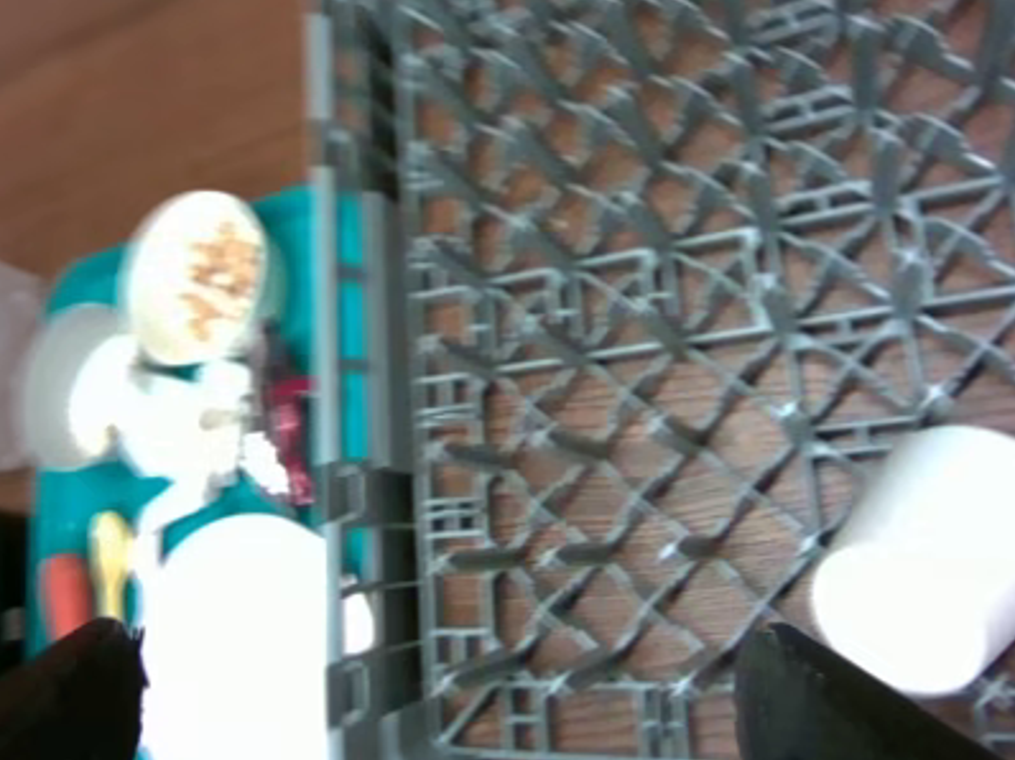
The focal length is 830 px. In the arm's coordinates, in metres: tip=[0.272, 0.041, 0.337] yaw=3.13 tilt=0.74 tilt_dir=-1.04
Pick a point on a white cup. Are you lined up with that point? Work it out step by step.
White cup: pixel (962, 544)
Spot straight below the gripper: (744, 549)
Gap right in the picture ≈ 0.080 m
Gap up in the picture ≈ 0.007 m
Picture right, in the arm's axes = (cos(yaw), sin(yaw)) = (cos(3.13), sin(3.13)) = (-1.000, 0.012)
Picture up, in the arm's axes = (-sin(yaw), cos(yaw)) = (-0.012, -1.000)
Move = gap right × picture right + gap up × picture up = 0.080 × (-1.000, 0.012) + 0.007 × (-0.012, -1.000) = (-0.080, -0.006) m
Goal = tip + move = (0.272, 0.041) + (-0.080, -0.006) = (0.192, 0.035) m
Distance to move = √((-0.080)² + (-0.006)²) = 0.080 m
Lined up (within 0.02 m)? 0.080 ≥ 0.02, so no
